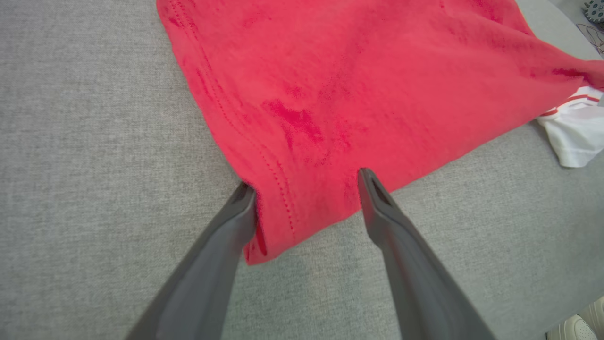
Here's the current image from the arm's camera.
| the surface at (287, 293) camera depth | 12 cm |
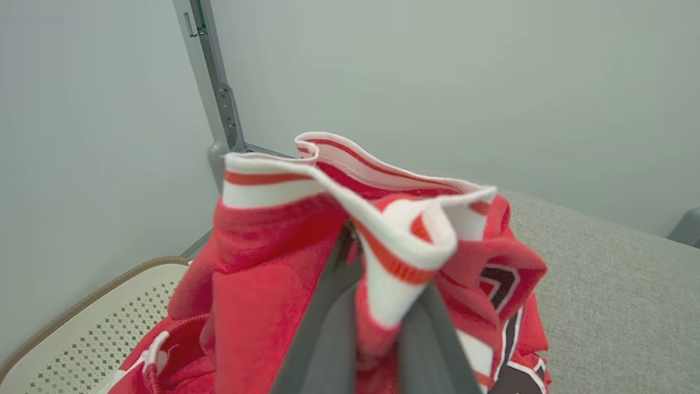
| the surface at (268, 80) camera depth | 81 cm |
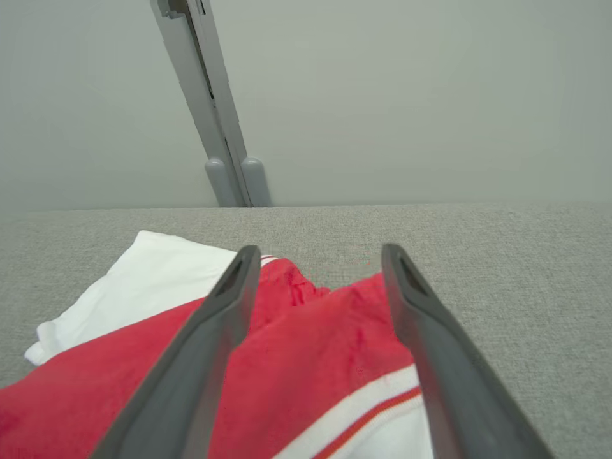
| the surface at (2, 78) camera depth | 49 cm |
